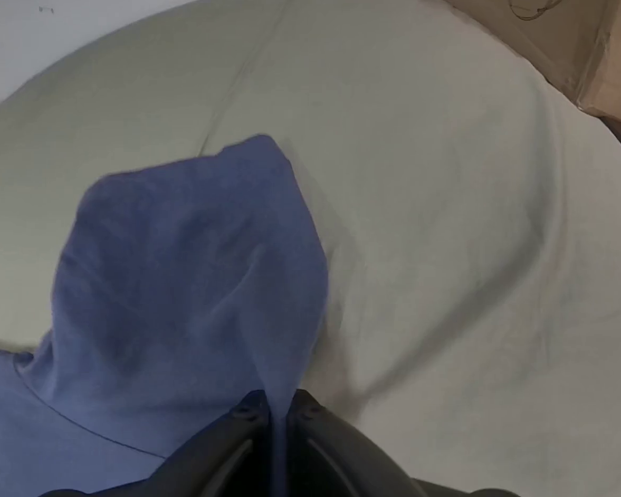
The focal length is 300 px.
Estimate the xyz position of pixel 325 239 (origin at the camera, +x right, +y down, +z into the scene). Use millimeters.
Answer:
(8, -5, 155)

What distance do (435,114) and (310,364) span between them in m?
0.199

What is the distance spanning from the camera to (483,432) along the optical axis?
0.337 feet

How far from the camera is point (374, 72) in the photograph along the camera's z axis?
0.241 m

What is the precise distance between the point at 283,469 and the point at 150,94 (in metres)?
0.338

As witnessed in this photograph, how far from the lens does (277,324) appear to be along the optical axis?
131 millimetres

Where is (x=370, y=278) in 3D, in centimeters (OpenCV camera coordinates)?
(2.9, 1.4, 14.2)

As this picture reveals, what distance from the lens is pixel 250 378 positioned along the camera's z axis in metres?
0.120

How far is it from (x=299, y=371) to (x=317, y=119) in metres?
0.169

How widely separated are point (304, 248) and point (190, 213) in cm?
7.1

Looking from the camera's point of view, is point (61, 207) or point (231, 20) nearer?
point (61, 207)

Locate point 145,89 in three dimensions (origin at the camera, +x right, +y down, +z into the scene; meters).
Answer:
(-0.176, -0.180, 0.268)

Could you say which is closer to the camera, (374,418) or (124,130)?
(374,418)

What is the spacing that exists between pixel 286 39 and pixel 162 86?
0.487ft

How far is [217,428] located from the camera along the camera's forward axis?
2.91 inches

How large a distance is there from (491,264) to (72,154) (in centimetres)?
35.8

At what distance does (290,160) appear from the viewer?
0.185m

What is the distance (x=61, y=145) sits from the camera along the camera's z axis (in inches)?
9.47

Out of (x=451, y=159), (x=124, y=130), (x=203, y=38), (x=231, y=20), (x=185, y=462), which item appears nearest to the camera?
(x=185, y=462)

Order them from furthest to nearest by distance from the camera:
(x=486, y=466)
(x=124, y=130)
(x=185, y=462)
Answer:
(x=124, y=130) > (x=486, y=466) > (x=185, y=462)

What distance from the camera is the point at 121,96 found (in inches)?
10.66

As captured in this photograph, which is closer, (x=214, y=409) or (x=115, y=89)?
(x=214, y=409)

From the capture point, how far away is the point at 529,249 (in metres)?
0.145
